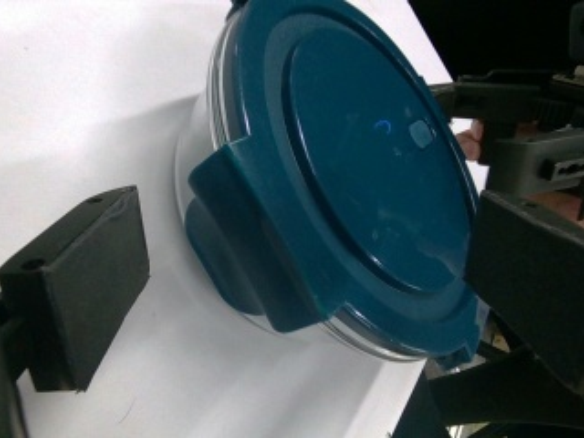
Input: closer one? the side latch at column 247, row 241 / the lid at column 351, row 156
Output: The side latch.
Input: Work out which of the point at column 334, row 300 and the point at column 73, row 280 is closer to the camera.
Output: The point at column 73, row 280.
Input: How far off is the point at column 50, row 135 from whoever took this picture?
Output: ~5.3 inches.
